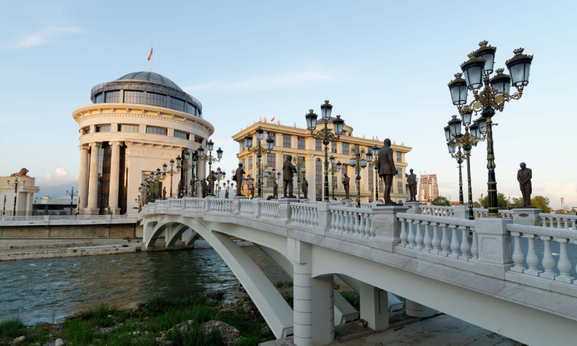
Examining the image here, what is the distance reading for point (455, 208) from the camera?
11.5 m

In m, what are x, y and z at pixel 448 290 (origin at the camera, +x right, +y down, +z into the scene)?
(2.62, 1.92, 5.28)

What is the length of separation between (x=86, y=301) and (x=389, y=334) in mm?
15349

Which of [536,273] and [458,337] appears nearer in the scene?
[536,273]

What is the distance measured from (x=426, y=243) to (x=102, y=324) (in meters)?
13.2

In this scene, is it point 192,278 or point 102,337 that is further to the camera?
point 192,278

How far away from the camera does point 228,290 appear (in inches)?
762

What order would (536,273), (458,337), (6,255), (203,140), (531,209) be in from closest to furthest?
1. (536,273)
2. (531,209)
3. (458,337)
4. (6,255)
5. (203,140)

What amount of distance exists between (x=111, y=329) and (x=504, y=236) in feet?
43.9

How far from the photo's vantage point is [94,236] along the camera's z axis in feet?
124

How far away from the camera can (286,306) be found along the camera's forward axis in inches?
471

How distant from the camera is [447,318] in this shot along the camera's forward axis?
12070 mm

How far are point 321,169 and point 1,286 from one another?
1702 inches

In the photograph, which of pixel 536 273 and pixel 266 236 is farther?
pixel 266 236

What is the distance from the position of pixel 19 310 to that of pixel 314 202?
1553 centimetres

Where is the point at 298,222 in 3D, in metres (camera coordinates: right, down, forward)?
(0.31, 1.46, 9.55)

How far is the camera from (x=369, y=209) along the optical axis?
22.4 ft

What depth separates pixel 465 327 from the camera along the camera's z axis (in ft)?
36.1

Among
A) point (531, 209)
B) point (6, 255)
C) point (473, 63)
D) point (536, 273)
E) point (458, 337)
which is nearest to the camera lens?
point (536, 273)

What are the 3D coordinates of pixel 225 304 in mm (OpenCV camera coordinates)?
(-3195, 6623, 16297)

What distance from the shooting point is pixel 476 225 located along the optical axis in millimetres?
4641

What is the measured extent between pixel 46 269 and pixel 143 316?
573 inches

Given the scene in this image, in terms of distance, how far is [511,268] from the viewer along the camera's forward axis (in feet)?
14.0
